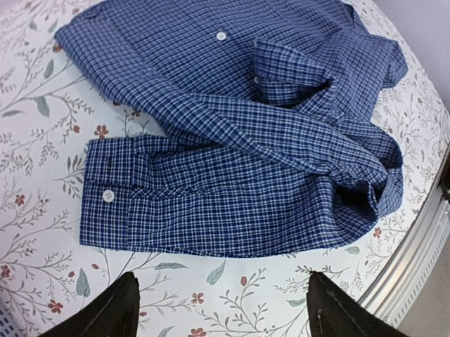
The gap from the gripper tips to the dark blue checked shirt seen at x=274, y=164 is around 14.6 cm.
